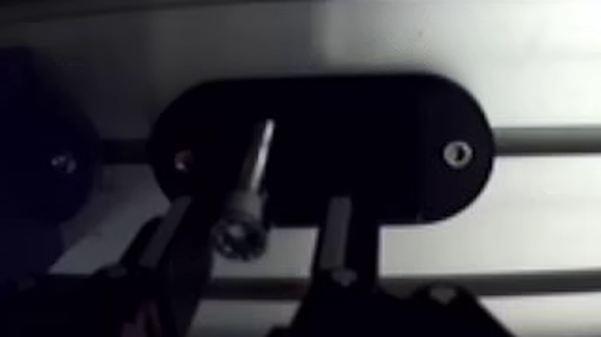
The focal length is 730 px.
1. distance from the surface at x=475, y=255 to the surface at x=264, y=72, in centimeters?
Approximately 8.9 centimeters.
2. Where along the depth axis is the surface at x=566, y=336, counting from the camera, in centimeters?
Approximately 23.5 centimeters.
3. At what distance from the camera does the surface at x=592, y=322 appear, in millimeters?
Approximately 232 millimeters.
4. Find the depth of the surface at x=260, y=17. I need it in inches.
Approximately 8.3 inches.
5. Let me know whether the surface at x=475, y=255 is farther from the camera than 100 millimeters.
Yes.
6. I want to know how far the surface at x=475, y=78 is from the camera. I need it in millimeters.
Approximately 208 millimeters.
